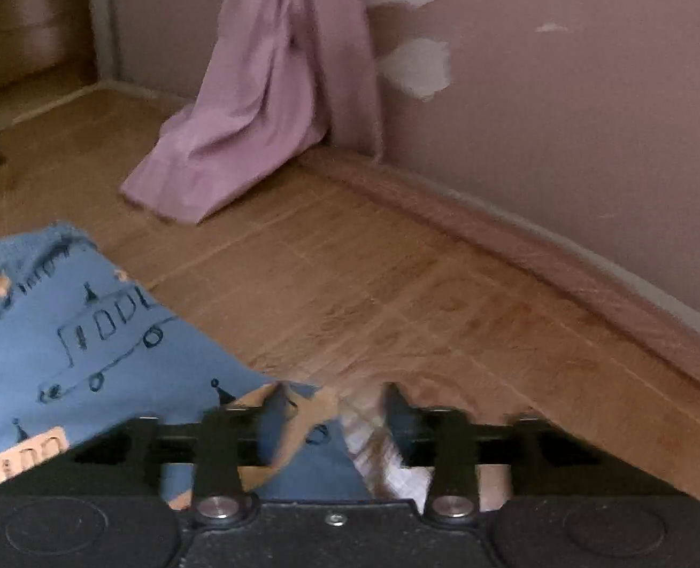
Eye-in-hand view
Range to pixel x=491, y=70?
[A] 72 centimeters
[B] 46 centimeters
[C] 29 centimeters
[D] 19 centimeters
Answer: [C]
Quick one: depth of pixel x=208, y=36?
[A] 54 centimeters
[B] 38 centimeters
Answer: [A]
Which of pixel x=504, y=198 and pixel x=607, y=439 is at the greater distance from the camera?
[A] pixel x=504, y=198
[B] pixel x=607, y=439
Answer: [A]
